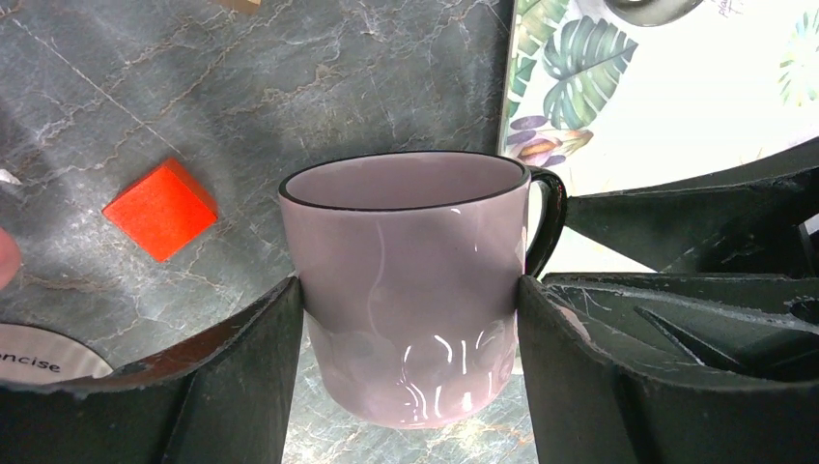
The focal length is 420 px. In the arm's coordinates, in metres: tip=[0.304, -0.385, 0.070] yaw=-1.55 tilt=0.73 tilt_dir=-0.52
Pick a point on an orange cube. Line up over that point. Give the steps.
Orange cube: pixel (163, 210)
Where the gripper would land: (410, 285)
Error right in the image ≈ -0.075 m
Error up in the image ≈ 0.029 m
Image right, in the arm's axes = (cos(yaw), sin(yaw)) = (cos(-1.55), sin(-1.55)) = (0.021, -1.000)
Image up, in the arm's axes = (-sin(yaw), cos(yaw)) = (1.000, 0.021)
Move = error right * image right + error up * image up = -0.075 * (0.021, -1.000) + 0.029 * (1.000, 0.021) = (0.027, 0.076) m
Goal = tip + move = (0.304, -0.385) + (0.027, 0.076) = (0.331, -0.309) m
Length of the move = sqrt(0.027^2 + 0.076^2) = 0.081 m
Already lined up (within 0.02 m)? 0.081 >= 0.02, so no
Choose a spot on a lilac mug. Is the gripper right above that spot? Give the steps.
Lilac mug: pixel (405, 221)
Where the gripper would land: (410, 285)
Error right in the image ≈ -0.013 m
Error up in the image ≈ 0.031 m
Image right, in the arm's axes = (cos(yaw), sin(yaw)) = (cos(-1.55), sin(-1.55)) = (0.021, -1.000)
Image up, in the arm's axes = (-sin(yaw), cos(yaw)) = (1.000, 0.021)
Move = error right * image right + error up * image up = -0.013 * (0.021, -1.000) + 0.031 * (1.000, 0.021) = (0.031, 0.014) m
Goal = tip + move = (0.304, -0.385) + (0.031, 0.014) = (0.335, -0.371) m
Length of the move = sqrt(0.031^2 + 0.014^2) = 0.034 m
Lined up (within 0.02 m)? 0.034 >= 0.02, so no
